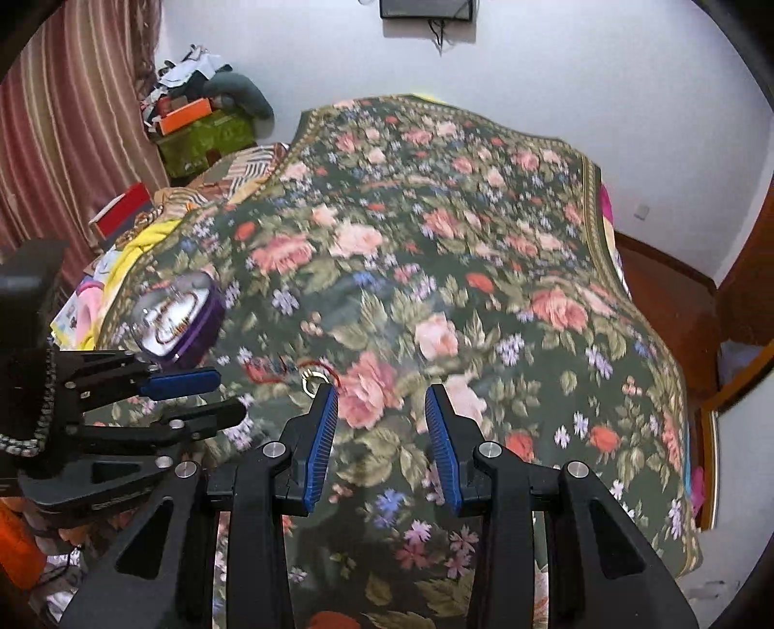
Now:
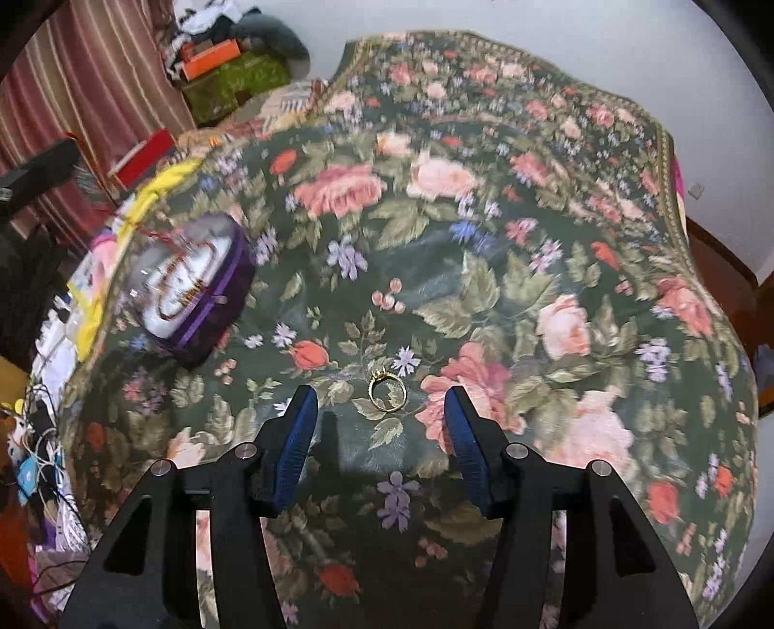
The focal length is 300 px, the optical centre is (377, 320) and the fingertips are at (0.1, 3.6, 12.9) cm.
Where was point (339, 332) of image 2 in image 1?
[279, 350]
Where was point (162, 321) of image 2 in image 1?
[159, 345]
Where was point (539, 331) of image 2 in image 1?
[416, 340]
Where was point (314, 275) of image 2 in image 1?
[264, 313]
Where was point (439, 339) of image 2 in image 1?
[345, 350]
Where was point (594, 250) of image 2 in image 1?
[467, 281]
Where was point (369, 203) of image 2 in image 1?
[302, 263]
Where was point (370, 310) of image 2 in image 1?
[299, 334]
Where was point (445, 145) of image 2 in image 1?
[365, 212]
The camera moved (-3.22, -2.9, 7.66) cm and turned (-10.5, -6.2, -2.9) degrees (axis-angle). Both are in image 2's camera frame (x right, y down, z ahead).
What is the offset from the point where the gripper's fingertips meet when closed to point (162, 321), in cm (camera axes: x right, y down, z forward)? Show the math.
Same point in image 1: (159, 345)
Lens distortion: too large to triangulate
Depth ≈ 14.6 cm
Right of the camera ≈ -12.9 cm
Down from the camera ≈ 0.1 cm
Offset = (right, down, depth) - fingertips = (-12.9, 0.1, 14.6) - (0.1, 3.6, 12.9) = (-13.0, -3.5, 1.7) cm
Between the fingers? no
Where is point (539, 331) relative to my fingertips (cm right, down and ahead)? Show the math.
Same point in image 1: (416, 340)
Lens distortion: too large to triangulate
Depth ≈ 14.2 cm
Right of the camera ≈ 8.6 cm
Down from the camera ≈ 0.6 cm
Offset = (right, down, depth) - fingertips = (8.6, 0.6, 14.2) - (0.1, 3.6, 12.9) = (8.5, -3.0, 1.3) cm
Between the fingers? no
